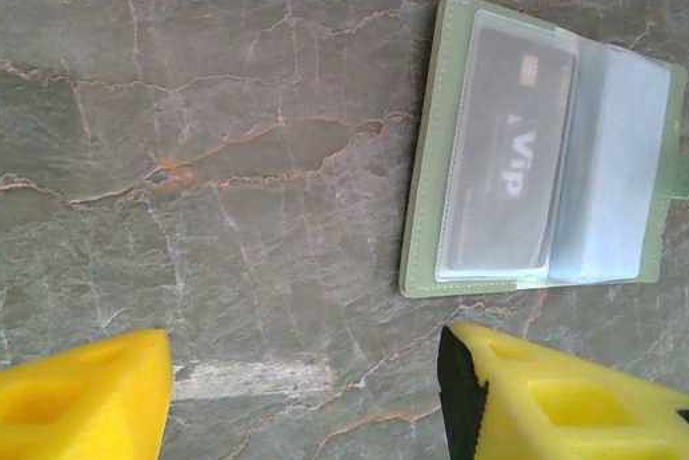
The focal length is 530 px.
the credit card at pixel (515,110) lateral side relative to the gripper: right
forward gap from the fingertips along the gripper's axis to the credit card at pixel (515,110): 0.111 m
